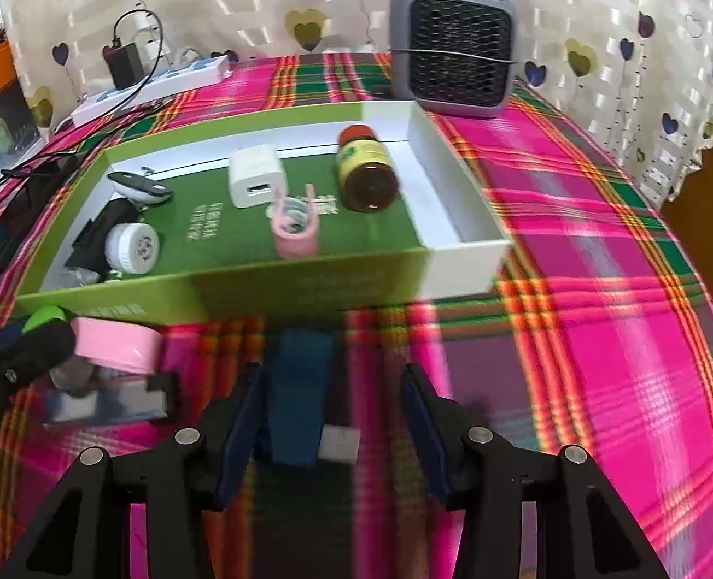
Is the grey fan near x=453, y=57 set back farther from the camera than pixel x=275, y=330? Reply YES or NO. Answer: YES
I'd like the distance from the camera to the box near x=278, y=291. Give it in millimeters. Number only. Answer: 130
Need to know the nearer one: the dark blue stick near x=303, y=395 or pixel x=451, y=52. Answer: dark blue stick near x=303, y=395
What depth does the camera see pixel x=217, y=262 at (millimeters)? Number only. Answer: 162
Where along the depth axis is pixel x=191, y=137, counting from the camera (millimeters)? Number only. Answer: 203
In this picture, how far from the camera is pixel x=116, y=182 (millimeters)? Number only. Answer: 160
